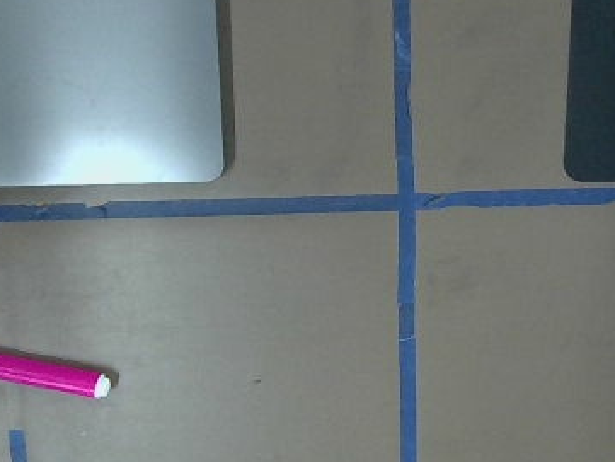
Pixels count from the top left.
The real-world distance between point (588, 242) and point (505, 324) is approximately 2.8 inches.
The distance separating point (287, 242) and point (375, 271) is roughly 2.2 inches.
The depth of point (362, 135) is 18.2 inches.
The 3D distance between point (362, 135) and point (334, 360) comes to 5.5 inches.
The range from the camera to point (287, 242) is 18.7 inches.
